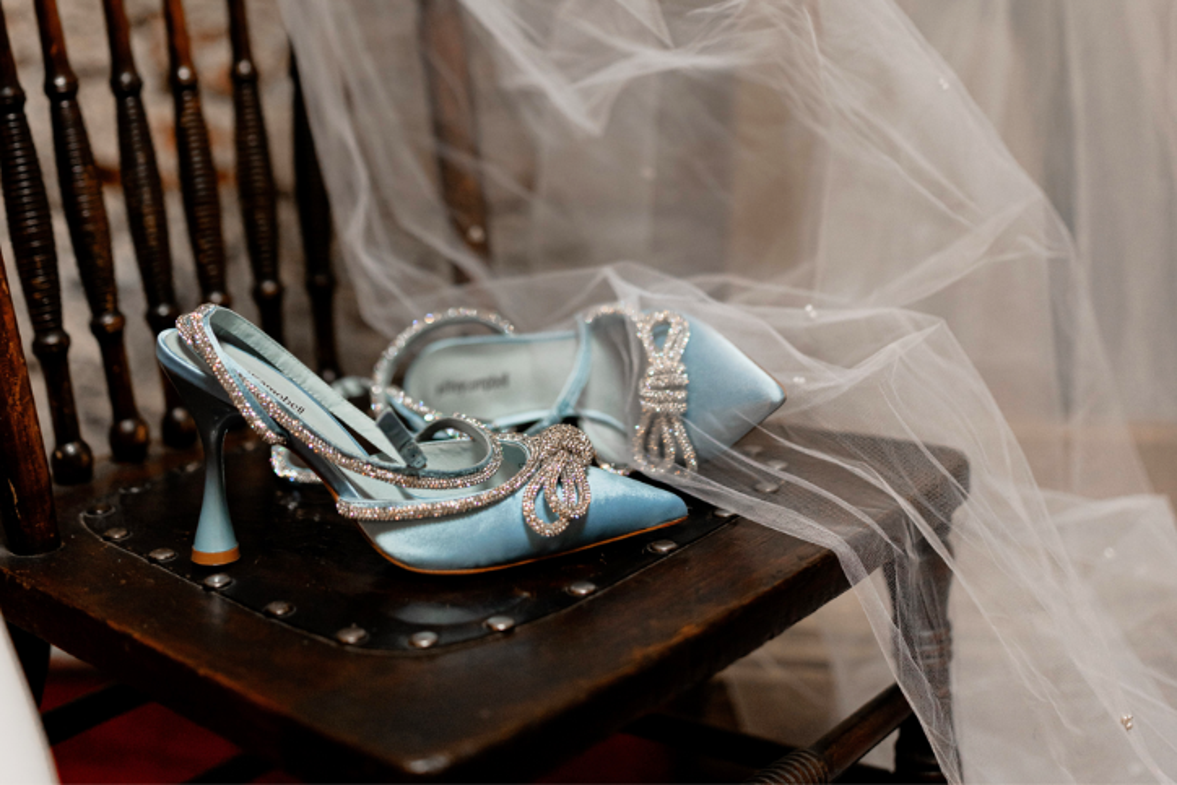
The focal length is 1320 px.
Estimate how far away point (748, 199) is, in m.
0.78
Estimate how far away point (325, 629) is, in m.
0.47
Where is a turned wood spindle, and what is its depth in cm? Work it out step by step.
Position in the image: (316, 234)
Edges: (293, 56), (329, 381)
Size in pixels = √((329 − 293)² + (381 − 56)²) = 327 px
Physical size ≈ 18.5 cm
Distance = focal length × physical size ÷ size in pixels = 1320 × 18.5 ÷ 327 = 74.7 cm
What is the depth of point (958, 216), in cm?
63.0
